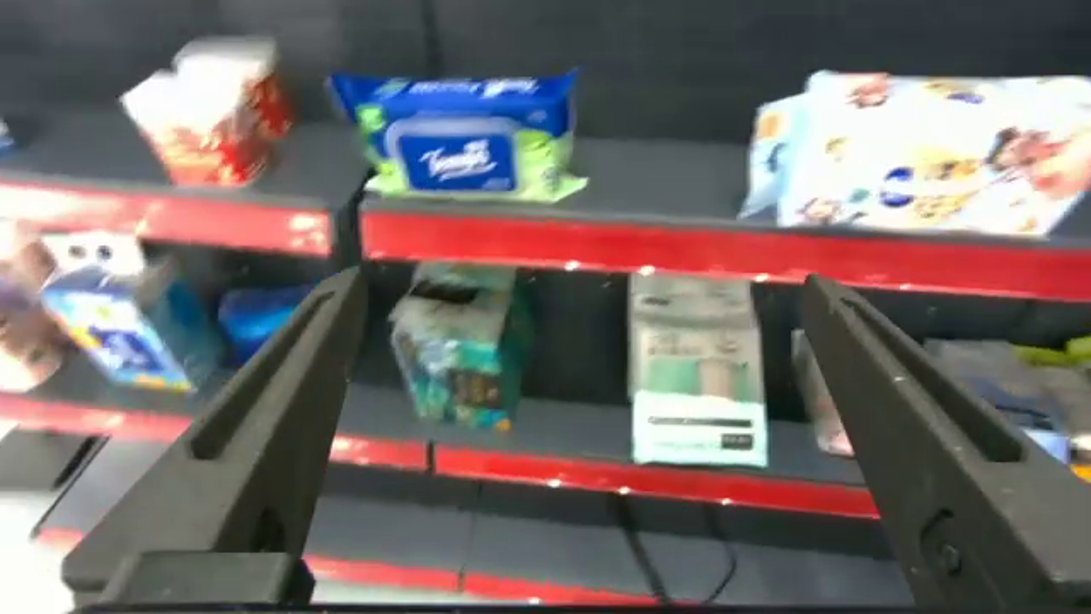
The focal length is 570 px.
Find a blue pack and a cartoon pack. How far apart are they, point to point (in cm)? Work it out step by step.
Blue pack: at (456, 132), depth ≈ 44.1 cm
Cartoon pack: at (929, 152), depth ≈ 41.2 cm
Gap across the image ≈ 35.2 cm
Depth gap = 44.1 - 41.2 = 2.9 cm
Total distance = √(gap across the image² + depth gap²) = √(35.2² + 2.9²) = 35.3 cm
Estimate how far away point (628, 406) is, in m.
0.808
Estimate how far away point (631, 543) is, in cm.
102.4
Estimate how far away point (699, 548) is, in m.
1.027
